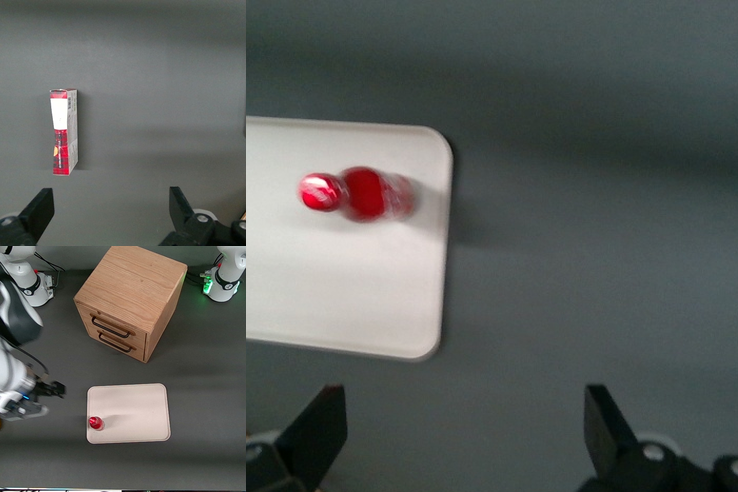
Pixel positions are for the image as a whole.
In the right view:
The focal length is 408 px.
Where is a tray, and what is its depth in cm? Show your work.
Pixel: (248, 273)
Edges: (286, 343), (300, 120)
Span in the image = sqrt((300 - 286)**2 + (343 - 120)**2) = 223 px
Physical span ~ 26.9 cm
Depth = focal length * physical span / span in the image = 408 * 26.9 / 223 = 49.2 cm
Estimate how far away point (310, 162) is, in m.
0.47
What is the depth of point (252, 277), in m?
0.49
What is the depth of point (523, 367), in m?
0.47
